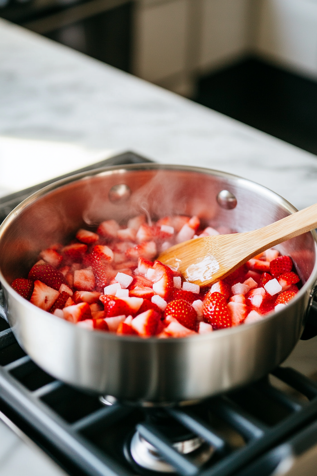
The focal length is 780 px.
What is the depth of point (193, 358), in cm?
48.3
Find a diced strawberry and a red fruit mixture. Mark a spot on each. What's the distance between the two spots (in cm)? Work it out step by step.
Diced strawberry: pixel (47, 275), depth ≈ 61.2 cm
Red fruit mixture: pixel (151, 286), depth ≈ 61.3 cm
Difference in the image plane ≈ 8.3 cm
Depth difference = 61.3 - 61.2 = 0.1 cm
Distance = √(difference in the image plane² + depth difference²) = √(8.3² + 0.1²) = 8.3 cm
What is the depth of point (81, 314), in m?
0.561
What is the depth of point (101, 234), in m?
0.692
